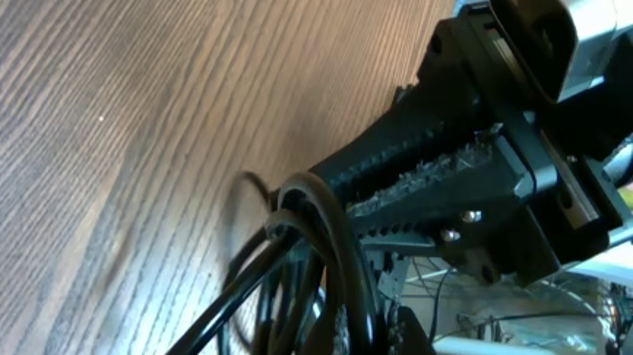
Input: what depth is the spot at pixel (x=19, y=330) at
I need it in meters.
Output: 0.257 meters, roughly.
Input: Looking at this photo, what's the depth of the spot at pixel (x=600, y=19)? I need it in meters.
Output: Roughly 0.097 meters from the viewpoint.
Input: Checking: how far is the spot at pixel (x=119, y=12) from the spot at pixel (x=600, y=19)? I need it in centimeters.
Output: It's about 28.0 centimeters.
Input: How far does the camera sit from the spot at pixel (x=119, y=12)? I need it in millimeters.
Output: The depth is 300 millimeters.
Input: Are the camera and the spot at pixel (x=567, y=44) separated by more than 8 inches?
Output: no
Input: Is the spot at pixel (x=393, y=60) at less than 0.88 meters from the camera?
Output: yes
